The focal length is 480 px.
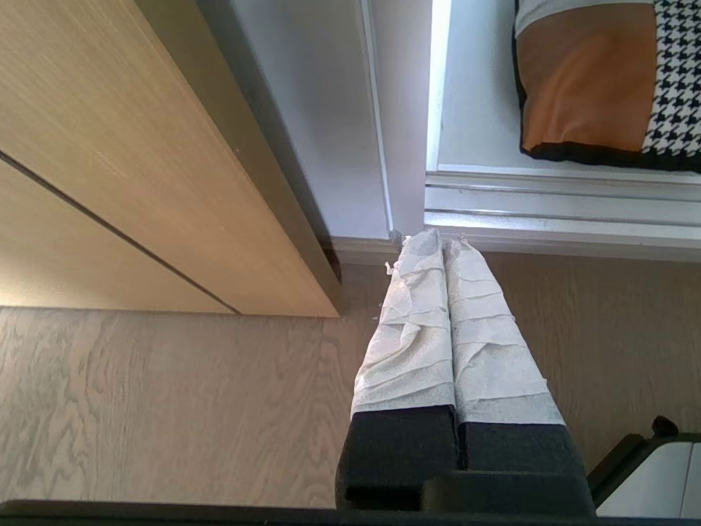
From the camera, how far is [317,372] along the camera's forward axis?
696 millimetres

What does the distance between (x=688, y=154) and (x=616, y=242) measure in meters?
0.149

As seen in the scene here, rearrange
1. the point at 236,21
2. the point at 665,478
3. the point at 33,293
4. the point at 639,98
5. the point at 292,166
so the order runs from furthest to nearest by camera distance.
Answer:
the point at 33,293, the point at 639,98, the point at 292,166, the point at 665,478, the point at 236,21

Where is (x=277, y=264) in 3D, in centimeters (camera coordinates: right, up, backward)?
(-7.1, -0.1, -48.6)

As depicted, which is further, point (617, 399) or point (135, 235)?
point (617, 399)

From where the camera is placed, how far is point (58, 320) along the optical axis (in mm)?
765

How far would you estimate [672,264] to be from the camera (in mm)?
698

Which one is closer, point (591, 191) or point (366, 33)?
point (366, 33)

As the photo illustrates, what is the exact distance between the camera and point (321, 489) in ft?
2.106

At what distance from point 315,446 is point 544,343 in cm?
36.0

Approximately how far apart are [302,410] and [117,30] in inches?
22.01

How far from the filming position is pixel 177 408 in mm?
698

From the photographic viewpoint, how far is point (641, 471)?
0.397m

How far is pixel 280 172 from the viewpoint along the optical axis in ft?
1.276

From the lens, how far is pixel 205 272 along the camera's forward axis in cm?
52.5

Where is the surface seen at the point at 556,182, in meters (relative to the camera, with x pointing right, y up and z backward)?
(0.309, 0.121, -0.687)

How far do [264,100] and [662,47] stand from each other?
53.3 centimetres
